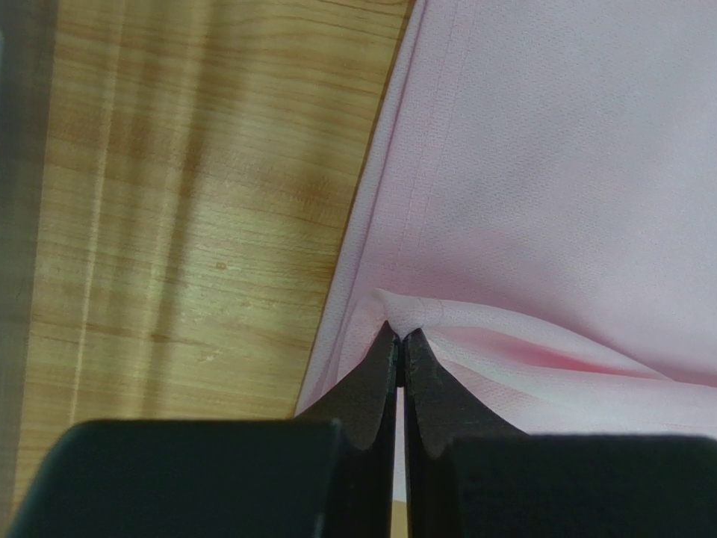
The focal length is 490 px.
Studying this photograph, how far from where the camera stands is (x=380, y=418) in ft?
0.258

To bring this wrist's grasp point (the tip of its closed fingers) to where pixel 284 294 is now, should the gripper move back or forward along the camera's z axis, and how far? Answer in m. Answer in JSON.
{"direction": "forward", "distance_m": 0.019}

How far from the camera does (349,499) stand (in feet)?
0.140

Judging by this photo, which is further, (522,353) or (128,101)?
(522,353)

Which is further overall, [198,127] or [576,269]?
[576,269]

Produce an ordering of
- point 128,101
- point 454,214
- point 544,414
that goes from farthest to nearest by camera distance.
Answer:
point 544,414
point 454,214
point 128,101

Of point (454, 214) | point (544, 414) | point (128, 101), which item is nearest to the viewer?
point (128, 101)

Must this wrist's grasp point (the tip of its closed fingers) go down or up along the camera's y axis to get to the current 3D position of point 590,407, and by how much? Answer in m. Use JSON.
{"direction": "down", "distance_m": 0.037}

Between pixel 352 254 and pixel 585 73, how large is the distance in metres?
0.100

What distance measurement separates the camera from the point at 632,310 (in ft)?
0.603

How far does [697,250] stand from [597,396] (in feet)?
0.232

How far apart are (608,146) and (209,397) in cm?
16.7

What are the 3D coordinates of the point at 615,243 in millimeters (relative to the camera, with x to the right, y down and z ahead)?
(98, -10, 175)

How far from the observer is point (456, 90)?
0.507ft

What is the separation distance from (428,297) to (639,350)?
0.315 feet

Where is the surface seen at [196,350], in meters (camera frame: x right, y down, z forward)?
(-0.055, 0.028, 0.170)

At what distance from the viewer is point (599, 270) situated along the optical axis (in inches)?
7.00

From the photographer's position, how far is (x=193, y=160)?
0.499 feet

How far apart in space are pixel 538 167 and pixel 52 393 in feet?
0.592

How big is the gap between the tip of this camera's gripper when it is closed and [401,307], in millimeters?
22

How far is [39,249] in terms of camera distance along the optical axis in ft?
0.507

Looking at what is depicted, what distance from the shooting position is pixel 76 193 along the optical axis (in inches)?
5.95

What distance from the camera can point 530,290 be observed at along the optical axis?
7.00 inches

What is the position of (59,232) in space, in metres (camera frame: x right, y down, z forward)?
(-0.089, -0.011, 0.154)

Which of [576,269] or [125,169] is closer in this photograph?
[125,169]

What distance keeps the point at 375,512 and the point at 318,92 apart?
0.127m

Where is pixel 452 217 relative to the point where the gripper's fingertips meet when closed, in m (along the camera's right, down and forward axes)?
(0.019, -0.039, 0.018)
